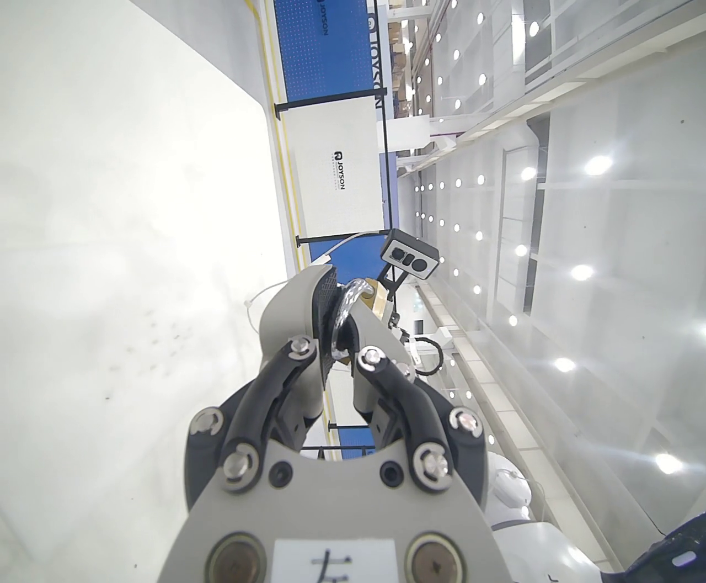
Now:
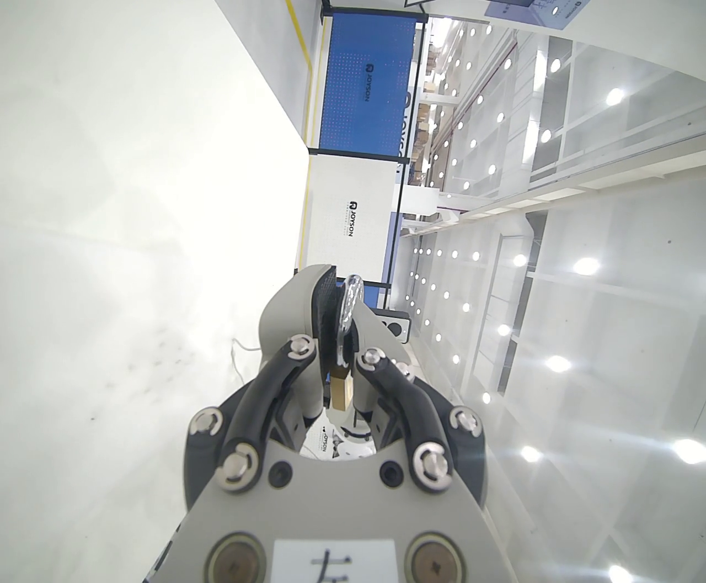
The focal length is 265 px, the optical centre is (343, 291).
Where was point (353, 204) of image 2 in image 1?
[338, 154]
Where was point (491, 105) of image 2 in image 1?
[468, 7]
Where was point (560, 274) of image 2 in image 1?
[572, 179]
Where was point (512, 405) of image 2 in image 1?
[540, 322]
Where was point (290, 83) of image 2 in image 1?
[240, 38]
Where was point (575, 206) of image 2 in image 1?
[578, 101]
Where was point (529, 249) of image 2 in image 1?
[536, 159]
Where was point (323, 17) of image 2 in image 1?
out of view
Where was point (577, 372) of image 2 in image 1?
[601, 277]
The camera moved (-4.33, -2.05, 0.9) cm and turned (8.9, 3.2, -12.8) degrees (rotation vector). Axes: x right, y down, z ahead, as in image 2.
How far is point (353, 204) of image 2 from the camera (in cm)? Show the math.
Match in image 1: (338, 154)
Lens distortion: small
Corrected for the turn = (338, 154) rotated by (-8.9, -3.2, 12.8) degrees = (348, 203)
Parallax in x = 348 - 353 = -5 px, too small to triangulate
Depth ≈ 272.2 cm
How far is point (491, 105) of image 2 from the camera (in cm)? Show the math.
Match in image 1: (468, 7)
Lens distortion: too large to triangulate
Depth ≈ 517.9 cm
